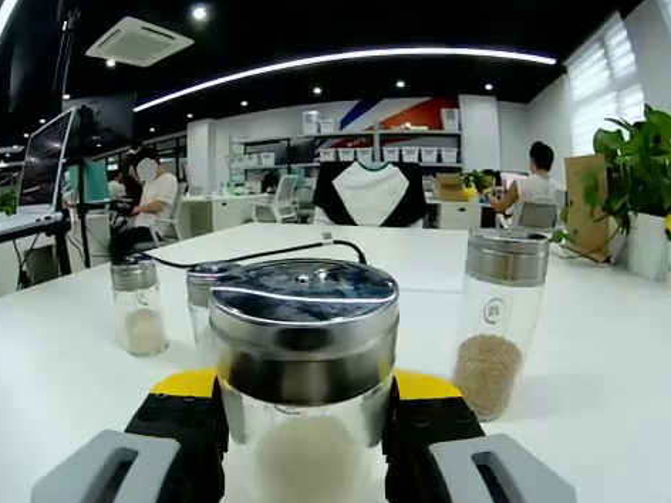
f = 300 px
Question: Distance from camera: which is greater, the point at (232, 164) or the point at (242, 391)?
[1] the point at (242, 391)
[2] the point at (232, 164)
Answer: [2] the point at (232, 164)

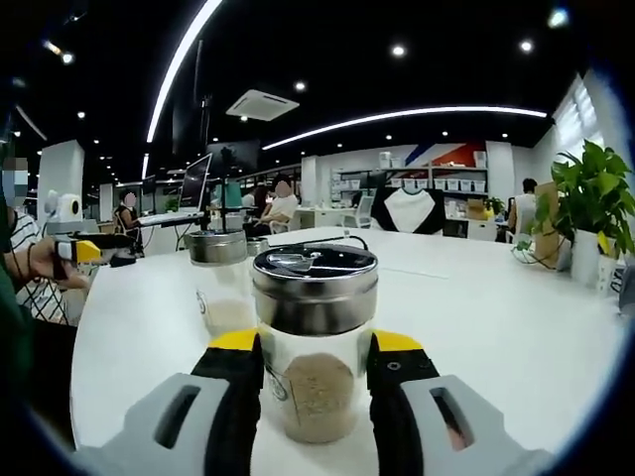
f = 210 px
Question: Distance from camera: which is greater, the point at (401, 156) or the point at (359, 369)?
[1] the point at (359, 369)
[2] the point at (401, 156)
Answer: [2] the point at (401, 156)

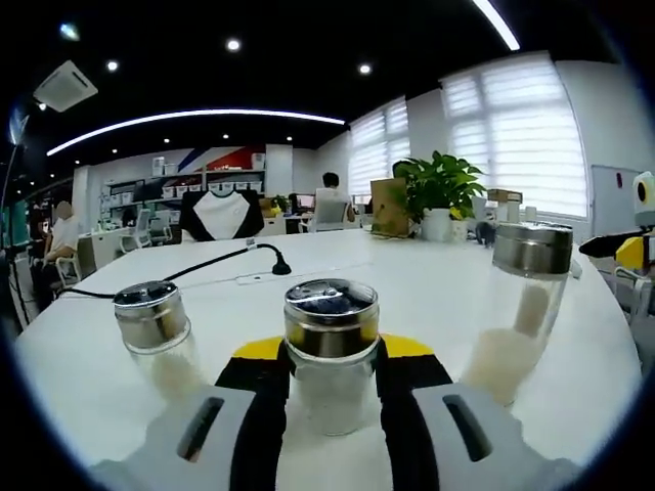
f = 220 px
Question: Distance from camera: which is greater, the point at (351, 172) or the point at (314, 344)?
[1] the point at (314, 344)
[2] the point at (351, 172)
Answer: [2] the point at (351, 172)

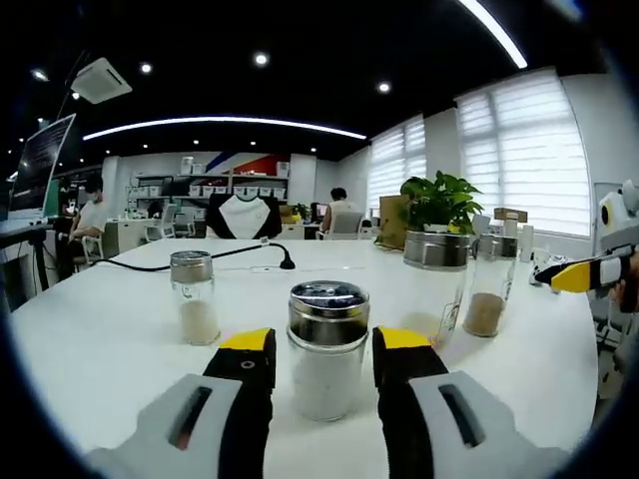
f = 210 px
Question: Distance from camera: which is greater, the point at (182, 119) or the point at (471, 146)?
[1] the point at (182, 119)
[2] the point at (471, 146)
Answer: [1] the point at (182, 119)

